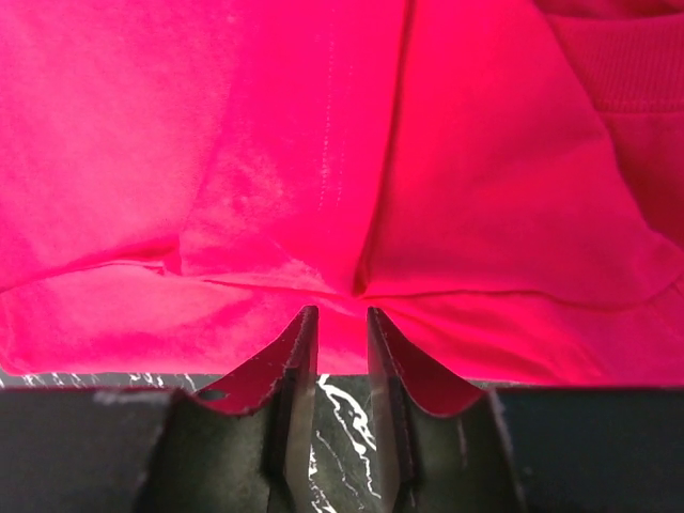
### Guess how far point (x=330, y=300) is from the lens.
~173 mm

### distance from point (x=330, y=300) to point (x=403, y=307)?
~32 mm

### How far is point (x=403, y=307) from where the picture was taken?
~158 mm

